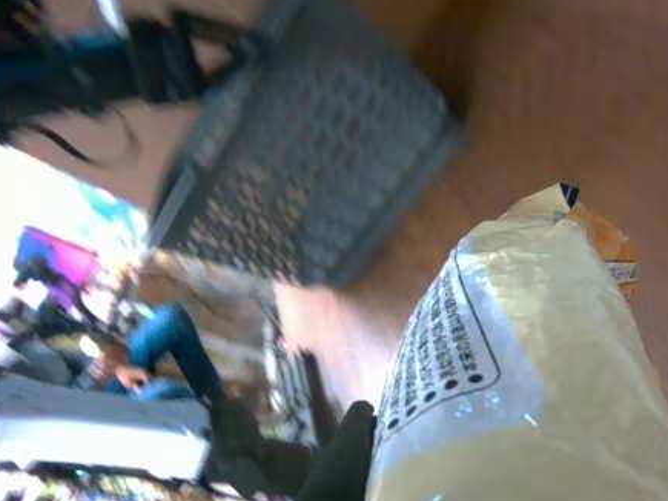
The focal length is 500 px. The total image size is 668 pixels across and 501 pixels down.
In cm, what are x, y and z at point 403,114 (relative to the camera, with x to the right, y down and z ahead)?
(8.8, -17.2, 62.3)

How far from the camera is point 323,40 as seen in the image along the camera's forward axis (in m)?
0.545

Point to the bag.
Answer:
[553, 384]

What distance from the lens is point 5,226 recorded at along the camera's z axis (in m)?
2.436

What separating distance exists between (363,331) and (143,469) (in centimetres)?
30.4

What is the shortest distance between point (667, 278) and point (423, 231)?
334 mm

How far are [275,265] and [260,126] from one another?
0.208 metres

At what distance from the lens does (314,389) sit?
71.8 cm

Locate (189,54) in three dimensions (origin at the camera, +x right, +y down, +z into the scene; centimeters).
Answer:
(-10.2, -14.0, 36.4)

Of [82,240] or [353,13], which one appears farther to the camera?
[82,240]

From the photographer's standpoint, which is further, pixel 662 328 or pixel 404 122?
pixel 404 122

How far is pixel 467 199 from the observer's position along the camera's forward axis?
60.6cm

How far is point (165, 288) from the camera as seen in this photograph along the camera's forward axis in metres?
2.452

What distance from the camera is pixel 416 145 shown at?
0.655m

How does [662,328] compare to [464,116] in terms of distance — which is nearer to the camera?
[662,328]

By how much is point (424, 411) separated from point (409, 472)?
1.1cm

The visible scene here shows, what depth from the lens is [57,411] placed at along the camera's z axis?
473 mm

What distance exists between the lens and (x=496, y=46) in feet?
2.267
